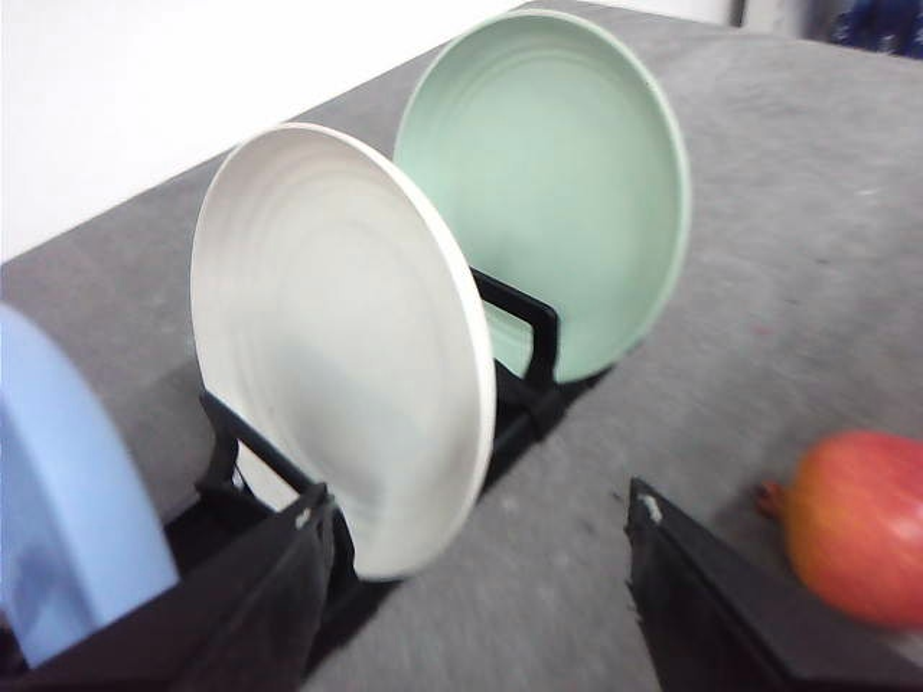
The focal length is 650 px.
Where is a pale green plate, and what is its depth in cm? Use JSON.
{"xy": [540, 140], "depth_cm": 38.2}
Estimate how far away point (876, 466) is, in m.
0.267
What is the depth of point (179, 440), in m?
0.405
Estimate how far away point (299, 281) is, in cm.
33.4
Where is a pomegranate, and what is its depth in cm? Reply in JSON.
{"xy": [851, 511], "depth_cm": 26.0}
